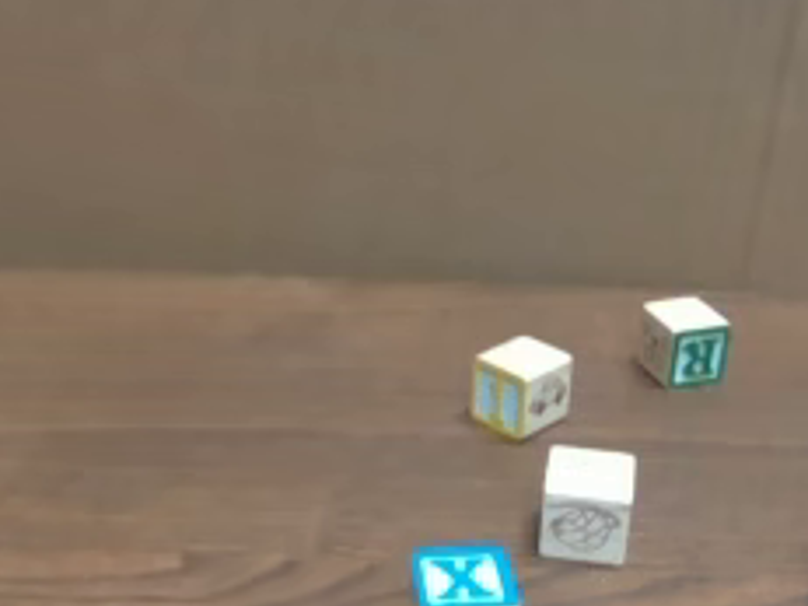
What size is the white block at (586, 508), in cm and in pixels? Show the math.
Physical size ≈ 3.8 cm
Endpoints: (580, 558), (594, 450)
Apparent size = √((594 − 580)² + (558 − 450)²) = 109 px
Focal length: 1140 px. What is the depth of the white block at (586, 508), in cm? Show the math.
Depth = focal length × physical size / apparent size = 1140 × 3.8 / 109 = 39.7 cm
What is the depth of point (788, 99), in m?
0.571
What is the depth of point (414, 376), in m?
0.523
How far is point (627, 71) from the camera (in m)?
0.568
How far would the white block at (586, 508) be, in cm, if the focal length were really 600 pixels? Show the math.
Depth = focal length × physical size / apparent size = 600 × 3.8 / 109 = 20.9 cm
